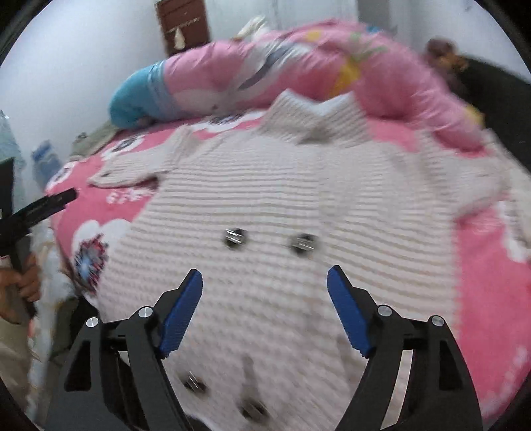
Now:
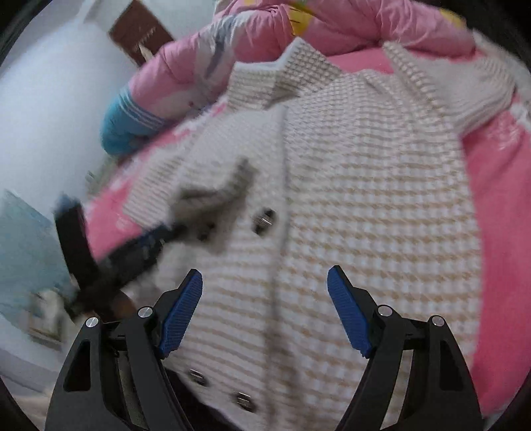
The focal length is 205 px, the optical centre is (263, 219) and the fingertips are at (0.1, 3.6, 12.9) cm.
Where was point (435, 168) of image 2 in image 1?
[433, 239]
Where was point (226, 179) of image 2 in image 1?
[264, 195]
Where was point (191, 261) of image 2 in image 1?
[209, 261]
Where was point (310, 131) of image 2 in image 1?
[341, 180]
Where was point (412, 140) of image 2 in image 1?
[419, 213]
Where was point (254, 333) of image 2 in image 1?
[285, 342]
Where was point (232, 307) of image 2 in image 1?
[265, 315]
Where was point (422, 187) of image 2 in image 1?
[422, 250]
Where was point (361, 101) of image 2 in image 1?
[385, 168]
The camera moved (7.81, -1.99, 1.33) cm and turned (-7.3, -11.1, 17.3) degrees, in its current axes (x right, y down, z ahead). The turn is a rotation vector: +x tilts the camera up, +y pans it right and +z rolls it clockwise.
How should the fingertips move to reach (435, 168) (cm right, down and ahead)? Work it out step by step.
Match in image 1: (433, 239)
Lens distortion: too large to triangulate
Depth: about 11.9 cm
Right of the camera: about 14.1 cm
Down from the camera: about -4.2 cm
From the fingertips = (right, down, depth) - fingertips = (14.1, -4.2, 11.9) - (0.1, 3.6, 12.9) = (14.0, -7.8, -1.0) cm
Between the fingers? no
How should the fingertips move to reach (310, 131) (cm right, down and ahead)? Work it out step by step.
Match in image 1: (341, 180)
Lens distortion: small
With the camera's turn undone = (341, 180) rotated by (7.3, 11.1, -17.3) degrees = (373, 116)
Disparity in x = 373 - 310 = 63 px
Pixels from centre = 373 - 263 = 110 px
Depth = (focal length * move right - pixels from centre * move ahead) / disparity = (205 * 7.81 - 110 * 1.33) / 63 = (1601.05 - 146.3) / 63 = 1454.75 / 63 = 23.1 cm
Right of the camera: about 5.8 cm
Down from the camera: about -10.8 cm
From the fingertips = (right, down, depth) - fingertips = (5.8, -10.8, 23.1) - (0.1, 3.6, 12.9) = (5.7, -14.4, 10.2) cm
Between the fingers? no
